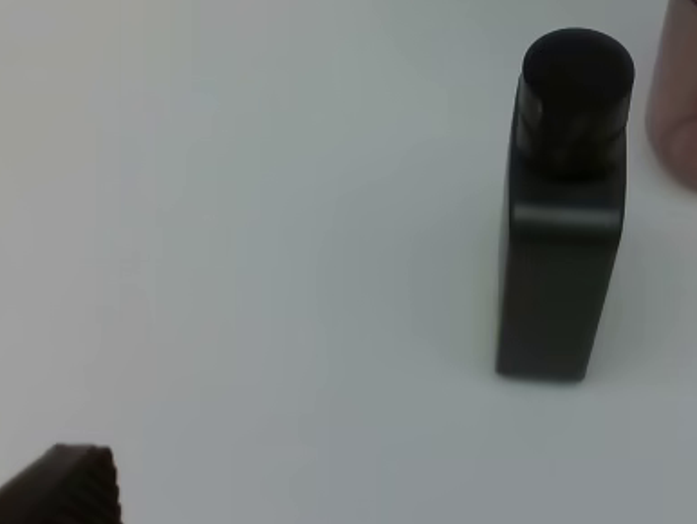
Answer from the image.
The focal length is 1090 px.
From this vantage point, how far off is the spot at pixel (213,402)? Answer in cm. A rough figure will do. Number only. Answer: 39
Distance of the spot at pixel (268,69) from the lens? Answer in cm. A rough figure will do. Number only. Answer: 47
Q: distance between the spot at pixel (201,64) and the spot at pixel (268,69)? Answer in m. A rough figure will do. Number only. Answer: 0.03
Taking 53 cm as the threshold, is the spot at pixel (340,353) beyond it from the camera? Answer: No.
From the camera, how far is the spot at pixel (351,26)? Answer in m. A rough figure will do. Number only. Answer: 0.48
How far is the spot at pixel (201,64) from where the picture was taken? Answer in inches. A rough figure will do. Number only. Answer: 19
